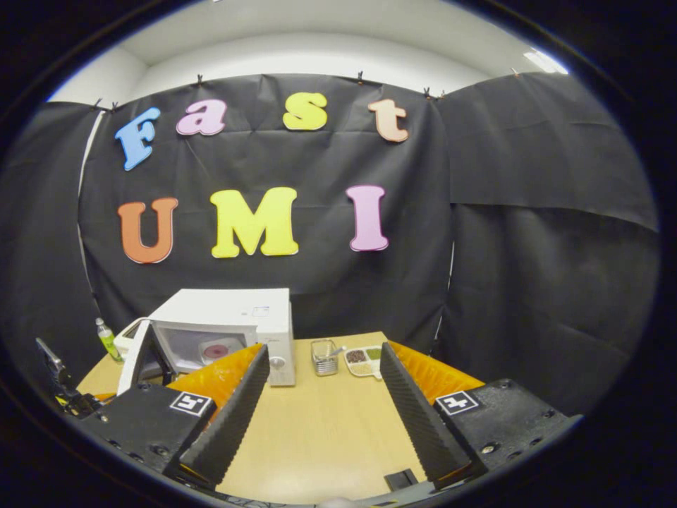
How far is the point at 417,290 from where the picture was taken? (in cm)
107.2 centimeters
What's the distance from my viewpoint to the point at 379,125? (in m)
0.896 meters
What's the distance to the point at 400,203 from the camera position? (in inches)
38.4 inches
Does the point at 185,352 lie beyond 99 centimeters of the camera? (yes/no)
No
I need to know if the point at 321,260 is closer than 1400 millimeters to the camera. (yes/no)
Yes
